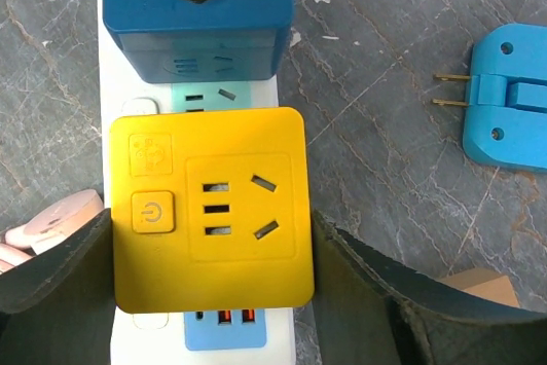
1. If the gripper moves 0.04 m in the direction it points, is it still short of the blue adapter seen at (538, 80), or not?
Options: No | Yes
Yes
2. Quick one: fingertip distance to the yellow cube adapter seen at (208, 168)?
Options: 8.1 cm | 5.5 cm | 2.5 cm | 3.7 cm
2.5 cm
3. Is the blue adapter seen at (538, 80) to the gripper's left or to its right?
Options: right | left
right
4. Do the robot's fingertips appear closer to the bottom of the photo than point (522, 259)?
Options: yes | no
no
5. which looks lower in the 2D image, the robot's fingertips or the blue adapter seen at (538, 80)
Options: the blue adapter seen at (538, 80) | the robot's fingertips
the robot's fingertips
